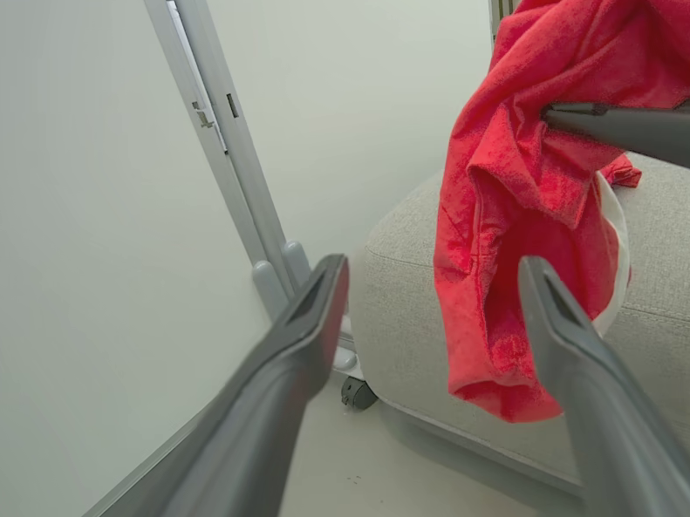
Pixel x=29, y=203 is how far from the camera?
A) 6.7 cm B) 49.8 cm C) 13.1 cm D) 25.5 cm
B

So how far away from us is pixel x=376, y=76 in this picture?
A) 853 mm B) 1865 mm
A

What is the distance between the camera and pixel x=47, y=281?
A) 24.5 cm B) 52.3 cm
B

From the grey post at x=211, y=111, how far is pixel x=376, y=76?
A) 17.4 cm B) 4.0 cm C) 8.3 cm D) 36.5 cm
D

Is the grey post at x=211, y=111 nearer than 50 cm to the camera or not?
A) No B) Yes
A

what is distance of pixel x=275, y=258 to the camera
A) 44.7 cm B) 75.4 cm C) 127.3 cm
B

